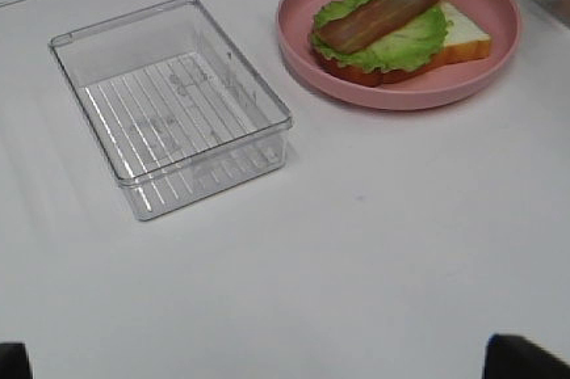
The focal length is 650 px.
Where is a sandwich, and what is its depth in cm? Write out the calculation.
Location: (393, 33)
Edges: (313, 52), (463, 14)
Apparent span = sqrt((463 - 313)**2 + (52 - 14)**2) = 155 px
Actual span ~ 13.8 cm
Distance from the camera = focal length * actual span / apparent span = 650 * 13.8 / 155 = 57.9 cm
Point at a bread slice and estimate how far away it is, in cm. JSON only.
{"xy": [465, 42], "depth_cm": 54.6}
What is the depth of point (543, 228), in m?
0.447
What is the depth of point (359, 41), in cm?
54.4
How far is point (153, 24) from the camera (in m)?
0.563
